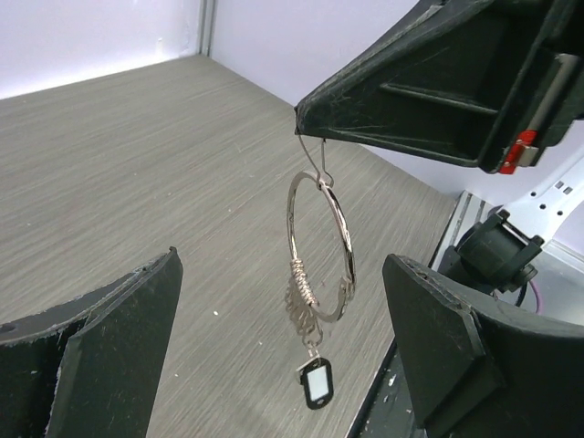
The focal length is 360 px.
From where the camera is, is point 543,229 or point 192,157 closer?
point 543,229

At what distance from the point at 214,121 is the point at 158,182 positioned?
212 millimetres

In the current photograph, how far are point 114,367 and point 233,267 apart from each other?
375mm

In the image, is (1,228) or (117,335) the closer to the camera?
(117,335)

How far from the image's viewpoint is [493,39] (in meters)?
0.132

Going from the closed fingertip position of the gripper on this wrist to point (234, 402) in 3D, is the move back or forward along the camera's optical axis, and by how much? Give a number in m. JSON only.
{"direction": "forward", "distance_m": 0.202}

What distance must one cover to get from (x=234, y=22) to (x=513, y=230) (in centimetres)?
75.4

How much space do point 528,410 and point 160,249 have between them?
1.447 ft

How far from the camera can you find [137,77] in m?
0.734

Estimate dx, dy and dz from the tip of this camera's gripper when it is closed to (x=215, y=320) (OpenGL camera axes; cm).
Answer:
(-8.4, -9.5, -25.7)

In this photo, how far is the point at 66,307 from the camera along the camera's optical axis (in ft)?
0.290

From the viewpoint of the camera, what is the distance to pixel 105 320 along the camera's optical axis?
86 mm

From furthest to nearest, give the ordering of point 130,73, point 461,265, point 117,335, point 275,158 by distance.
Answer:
point 130,73 → point 275,158 → point 461,265 → point 117,335

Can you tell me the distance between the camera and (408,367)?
0.402 feet

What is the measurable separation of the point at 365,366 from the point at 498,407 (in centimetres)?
37.0

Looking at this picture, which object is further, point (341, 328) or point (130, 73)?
point (130, 73)

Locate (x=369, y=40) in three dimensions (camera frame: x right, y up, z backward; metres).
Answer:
(0.150, 0.355, -0.700)

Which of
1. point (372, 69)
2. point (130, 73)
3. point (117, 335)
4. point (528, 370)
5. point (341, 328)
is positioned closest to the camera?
point (528, 370)

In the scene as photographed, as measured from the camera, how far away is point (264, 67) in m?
0.854

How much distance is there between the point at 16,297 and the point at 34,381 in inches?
15.31

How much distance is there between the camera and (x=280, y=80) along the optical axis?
2.775ft

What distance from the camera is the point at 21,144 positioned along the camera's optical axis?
51.6 cm

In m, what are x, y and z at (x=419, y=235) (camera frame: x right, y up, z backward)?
(0.217, -0.026, -0.616)

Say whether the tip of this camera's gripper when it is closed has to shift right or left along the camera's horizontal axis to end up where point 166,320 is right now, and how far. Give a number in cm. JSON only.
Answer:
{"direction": "left", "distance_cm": 4.3}

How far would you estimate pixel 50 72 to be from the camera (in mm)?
636

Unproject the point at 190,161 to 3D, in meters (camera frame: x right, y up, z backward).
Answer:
(-0.169, 0.099, -0.590)

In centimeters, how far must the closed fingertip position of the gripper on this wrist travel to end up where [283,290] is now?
31.9
